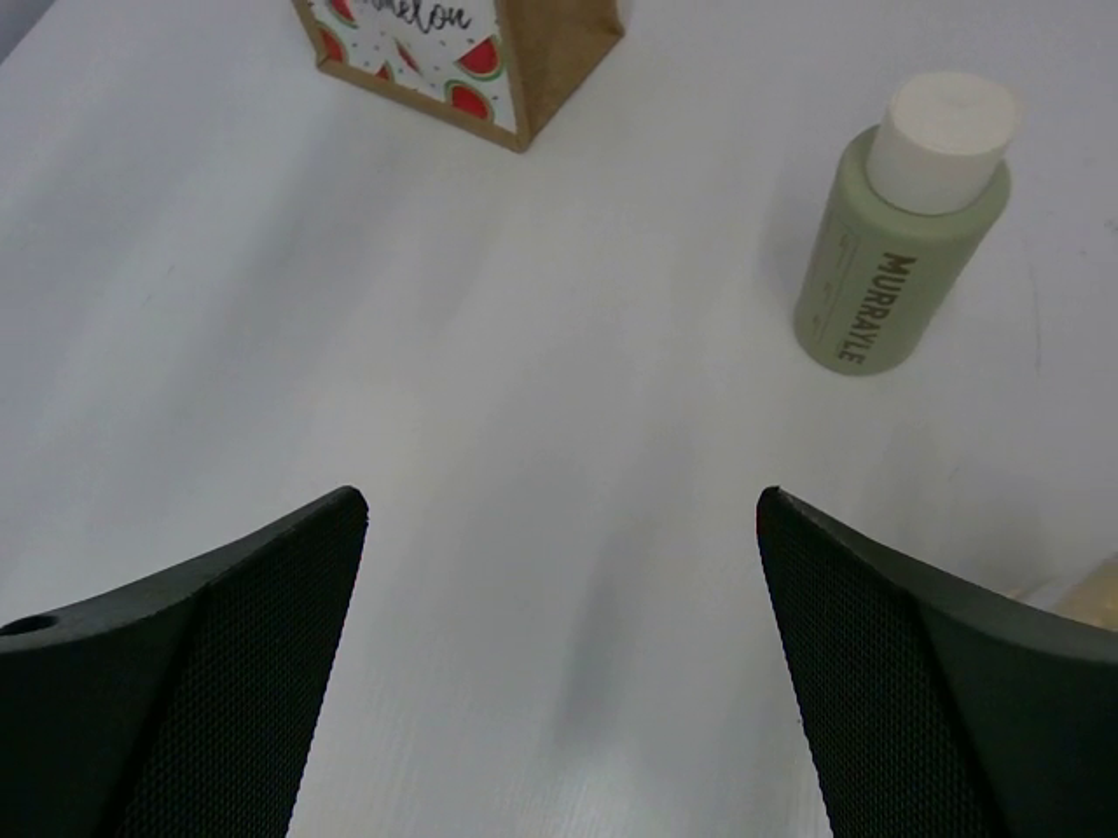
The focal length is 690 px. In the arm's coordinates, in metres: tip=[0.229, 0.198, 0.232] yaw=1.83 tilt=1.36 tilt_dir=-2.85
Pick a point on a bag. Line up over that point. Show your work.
Bag: at (491, 65)
Going straight down, the gripper lands at: (639, 649)
Error right in the image: about -0.071 m
Error up in the image: about 0.356 m
Image right, in the arm's axes = (cos(yaw), sin(yaw)) = (cos(1.83), sin(1.83)) = (-0.256, 0.967)
Image up, in the arm's axes = (-sin(yaw), cos(yaw)) = (-0.967, -0.256)
Move = error right * image right + error up * image up = -0.071 * (-0.256, 0.967) + 0.356 * (-0.967, -0.256) = (-0.326, -0.160) m
New position = tip + move = (0.229, 0.198) + (-0.326, -0.160) = (-0.097, 0.038) m
Distance to move = sqrt((-0.326)^2 + (-0.160)^2) = 0.363 m
Already lined up (within 0.02 m)? 0.363 >= 0.02, so no
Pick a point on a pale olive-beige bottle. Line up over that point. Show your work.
Pale olive-beige bottle: at (921, 184)
Going straight down, the gripper lands at: (639, 649)
Error right in the image: about 0.128 m
Error up in the image: about 0.149 m
Image right, in the arm's axes = (cos(yaw), sin(yaw)) = (cos(1.83), sin(1.83)) = (-0.256, 0.967)
Image up, in the arm's axes = (-sin(yaw), cos(yaw)) = (-0.967, -0.256)
Move = error right * image right + error up * image up = 0.128 * (-0.256, 0.967) + 0.149 * (-0.967, -0.256) = (-0.177, 0.086) m
New position = tip + move = (0.229, 0.198) + (-0.177, 0.086) = (0.052, 0.284) m
Distance to move = sqrt((-0.177)^2 + 0.086^2) = 0.197 m
Already lined up (within 0.02 m)? 0.197 >= 0.02, so no
